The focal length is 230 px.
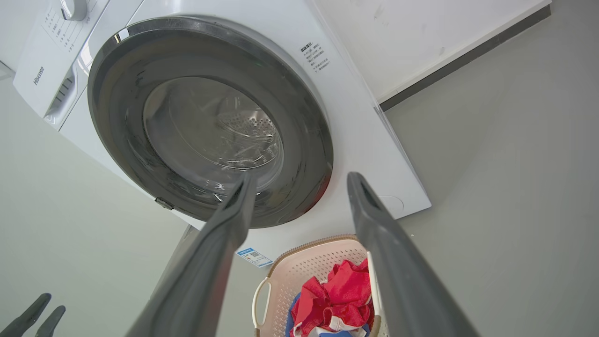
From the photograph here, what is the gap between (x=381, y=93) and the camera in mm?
1027

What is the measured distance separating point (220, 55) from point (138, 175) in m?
0.38

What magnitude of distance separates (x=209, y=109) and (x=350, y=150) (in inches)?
12.37

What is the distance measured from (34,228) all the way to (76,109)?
0.99 metres

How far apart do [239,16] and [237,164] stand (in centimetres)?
34.9

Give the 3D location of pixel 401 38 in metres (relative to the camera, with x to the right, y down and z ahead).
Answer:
(0.400, -0.498, 0.879)

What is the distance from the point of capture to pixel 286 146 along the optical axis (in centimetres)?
45.1

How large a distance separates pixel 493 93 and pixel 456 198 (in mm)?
412

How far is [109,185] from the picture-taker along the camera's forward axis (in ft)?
4.08

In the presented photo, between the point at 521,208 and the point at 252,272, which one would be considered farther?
the point at 252,272

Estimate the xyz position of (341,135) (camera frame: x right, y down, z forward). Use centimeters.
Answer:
(8.9, -6.7, 46.6)

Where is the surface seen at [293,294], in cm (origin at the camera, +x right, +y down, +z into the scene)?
(-1.0, 35.0, 64.3)

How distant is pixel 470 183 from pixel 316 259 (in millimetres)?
450

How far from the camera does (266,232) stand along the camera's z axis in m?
0.70

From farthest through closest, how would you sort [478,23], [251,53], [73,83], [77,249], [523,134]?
[77,249], [478,23], [523,134], [73,83], [251,53]

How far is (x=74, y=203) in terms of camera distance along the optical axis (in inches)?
44.43

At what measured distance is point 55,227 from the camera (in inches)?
41.80

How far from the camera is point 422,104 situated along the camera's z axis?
92.6 cm

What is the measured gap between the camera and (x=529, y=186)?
0.50m

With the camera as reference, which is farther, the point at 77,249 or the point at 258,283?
the point at 77,249

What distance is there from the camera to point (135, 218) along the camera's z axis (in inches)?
51.23

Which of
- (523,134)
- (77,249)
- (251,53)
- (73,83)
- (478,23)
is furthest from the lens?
(77,249)

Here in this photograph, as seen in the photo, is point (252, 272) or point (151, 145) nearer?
point (151, 145)
